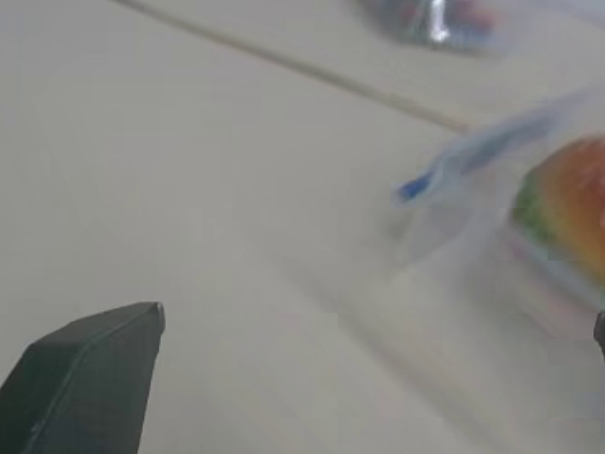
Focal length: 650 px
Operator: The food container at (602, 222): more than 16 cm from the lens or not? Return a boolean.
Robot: True
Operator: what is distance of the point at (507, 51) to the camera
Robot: Approximately 48.7 cm.
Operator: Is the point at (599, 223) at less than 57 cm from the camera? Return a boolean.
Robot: True
